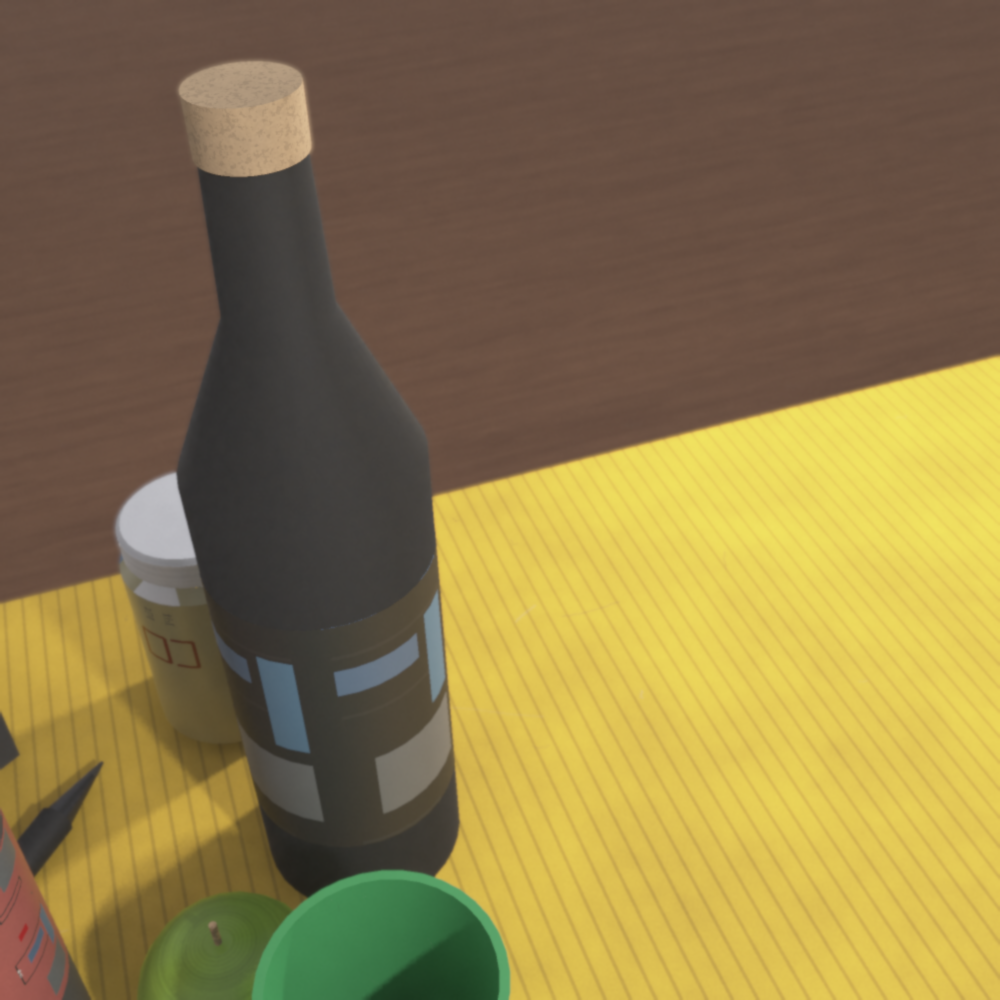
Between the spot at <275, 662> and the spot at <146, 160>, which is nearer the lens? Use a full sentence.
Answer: Out of the spot at <146, 160> and the spot at <275, 662>, closest to the camera is the spot at <275, 662>.
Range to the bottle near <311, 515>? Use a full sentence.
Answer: The camera sees the bottle near <311, 515> at a depth of 34.5 centimetres.
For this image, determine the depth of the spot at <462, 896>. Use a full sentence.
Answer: Relative to the camera, the spot at <462, 896> sits at a depth of 36.1 centimetres.
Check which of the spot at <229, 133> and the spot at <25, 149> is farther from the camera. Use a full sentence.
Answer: Comparing how far the spot at <229, 133> and the spot at <25, 149> are from the camera, the farther is the spot at <25, 149>.
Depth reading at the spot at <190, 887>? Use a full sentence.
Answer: The camera sees the spot at <190, 887> at a depth of 47.5 centimetres.
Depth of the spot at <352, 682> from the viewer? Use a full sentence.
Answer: The image puts the spot at <352, 682> at a depth of 38.7 centimetres.
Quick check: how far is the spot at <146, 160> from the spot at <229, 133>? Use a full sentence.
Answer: The estimated distance from the spot at <229, 133> to the spot at <146, 160> is 237.9 centimetres.
